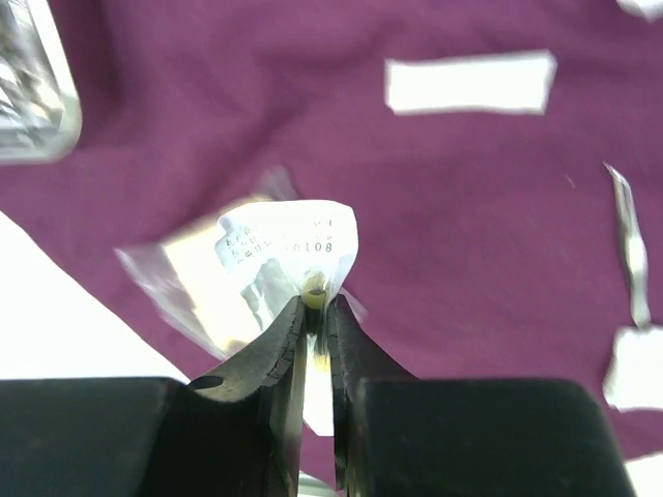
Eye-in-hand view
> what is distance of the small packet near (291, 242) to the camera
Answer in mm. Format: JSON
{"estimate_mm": 142}
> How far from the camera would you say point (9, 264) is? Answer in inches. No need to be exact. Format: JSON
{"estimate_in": 11}
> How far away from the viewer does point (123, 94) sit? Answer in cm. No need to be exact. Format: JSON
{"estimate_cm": 21}
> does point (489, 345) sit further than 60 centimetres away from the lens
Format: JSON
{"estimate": false}
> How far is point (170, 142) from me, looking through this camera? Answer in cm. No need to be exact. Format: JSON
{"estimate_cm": 22}
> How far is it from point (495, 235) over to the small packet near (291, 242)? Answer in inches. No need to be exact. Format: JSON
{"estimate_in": 5}
